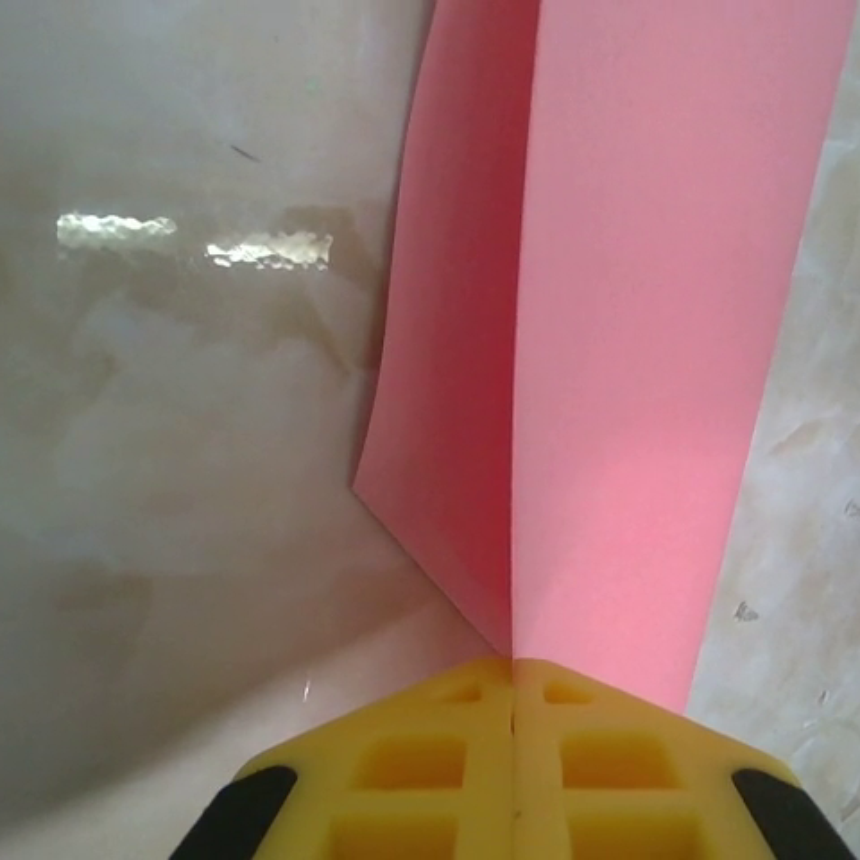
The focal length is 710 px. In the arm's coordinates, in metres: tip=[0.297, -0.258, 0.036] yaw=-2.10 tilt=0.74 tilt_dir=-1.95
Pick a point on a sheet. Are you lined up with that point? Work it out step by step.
Sheet: pixel (645, 323)
Spot straight below the gripper: (419, 621)
Gap right in the image ≈ 0.048 m
Gap up in the image ≈ 0.041 m
Image right, in the arm's axes = (cos(yaw), sin(yaw)) = (cos(-2.10), sin(-2.10)) = (-0.505, -0.863)
Image up, in the arm's axes = (-sin(yaw), cos(yaw)) = (0.863, -0.505)
Move = gap right × image right + gap up × image up = 0.048 × (-0.505, -0.863) + 0.041 × (0.863, -0.505) = (0.011, -0.062) m
Target = tip + move = (0.297, -0.258) + (0.011, -0.062) = (0.308, -0.320) m
Length of the move = √(0.011² + (-0.062)²) = 0.063 m
Lined up (within 0.02 m)? 0.063 ≥ 0.02, so no
